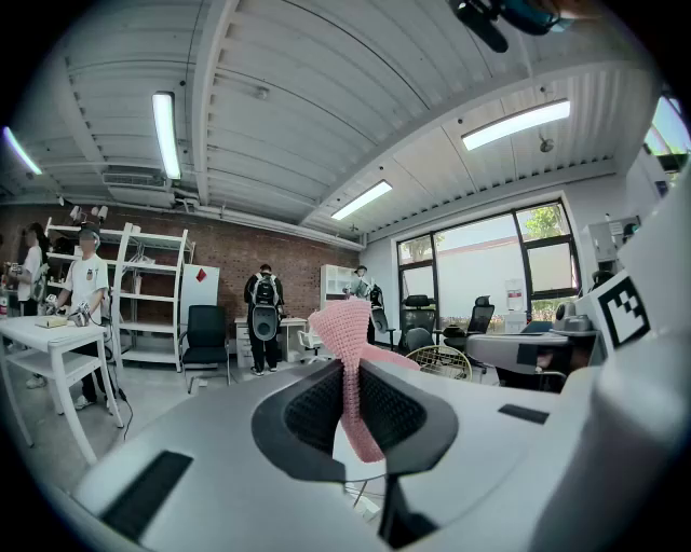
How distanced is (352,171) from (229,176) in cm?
176.4

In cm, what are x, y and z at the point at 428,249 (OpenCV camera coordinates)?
(167.6, -59.8, 318.0)

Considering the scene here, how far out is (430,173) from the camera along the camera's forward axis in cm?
190.9

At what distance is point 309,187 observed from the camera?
2.317 metres

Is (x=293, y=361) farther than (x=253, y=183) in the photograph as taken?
Yes

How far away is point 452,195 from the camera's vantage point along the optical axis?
232.7cm

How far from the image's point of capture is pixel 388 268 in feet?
12.100

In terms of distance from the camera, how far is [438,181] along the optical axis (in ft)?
6.728

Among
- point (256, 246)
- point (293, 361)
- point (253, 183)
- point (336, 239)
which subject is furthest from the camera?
point (336, 239)

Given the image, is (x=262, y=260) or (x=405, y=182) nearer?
(x=405, y=182)

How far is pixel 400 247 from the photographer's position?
3704 mm

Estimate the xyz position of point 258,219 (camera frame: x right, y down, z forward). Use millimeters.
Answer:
(-1537, -1017, 2526)

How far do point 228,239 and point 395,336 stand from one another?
387.0cm

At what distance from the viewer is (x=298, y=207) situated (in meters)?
2.870

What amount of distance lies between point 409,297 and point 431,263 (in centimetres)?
130.8

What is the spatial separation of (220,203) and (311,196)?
1.750 metres

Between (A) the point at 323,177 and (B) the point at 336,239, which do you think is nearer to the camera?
(A) the point at 323,177

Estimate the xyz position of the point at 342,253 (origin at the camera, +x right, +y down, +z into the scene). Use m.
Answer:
(-0.124, -0.613, 4.083)

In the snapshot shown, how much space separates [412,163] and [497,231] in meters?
1.925

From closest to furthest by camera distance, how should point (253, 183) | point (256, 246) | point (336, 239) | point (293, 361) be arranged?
point (253, 183)
point (293, 361)
point (256, 246)
point (336, 239)

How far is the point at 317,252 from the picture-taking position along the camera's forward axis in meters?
3.656

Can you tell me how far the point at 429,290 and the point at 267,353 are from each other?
122.07 inches

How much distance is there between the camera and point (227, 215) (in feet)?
7.396
